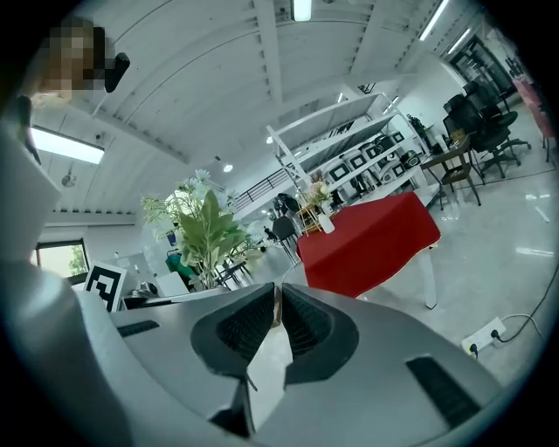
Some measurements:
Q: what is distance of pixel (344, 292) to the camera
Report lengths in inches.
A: 18.0 in.
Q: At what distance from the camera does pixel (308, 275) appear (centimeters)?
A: 48.6 cm.
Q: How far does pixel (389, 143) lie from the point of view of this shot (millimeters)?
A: 1429 mm.
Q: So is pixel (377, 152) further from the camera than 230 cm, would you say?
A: Nope.
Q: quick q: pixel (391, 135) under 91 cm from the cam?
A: Nope.
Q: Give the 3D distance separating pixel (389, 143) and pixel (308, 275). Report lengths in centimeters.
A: 221.1 cm.
